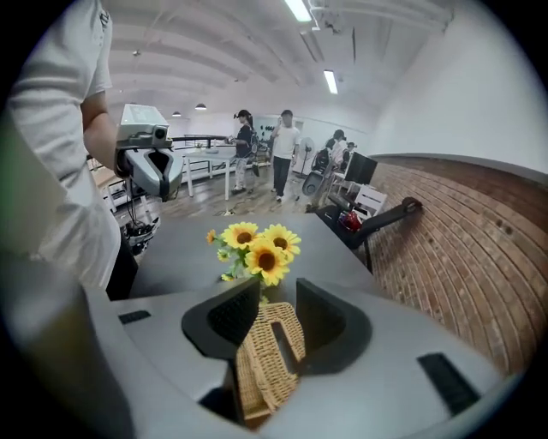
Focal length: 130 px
Input: Where along the depth axis is the surface at (158, 255), counting from the camera?
Options: 33 centimetres | 8 centimetres | 16 centimetres
Output: 33 centimetres
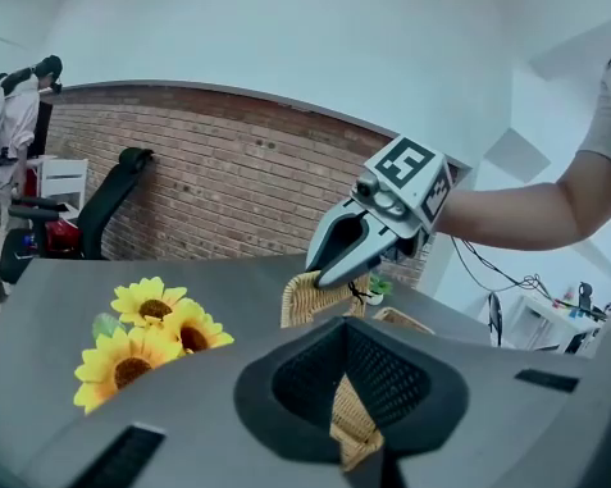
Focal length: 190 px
Input: Where along the depth axis is the surface at (409, 273), counting from the camera?
Options: 680 centimetres | 108 centimetres | 200 centimetres | 369 centimetres
Output: 108 centimetres
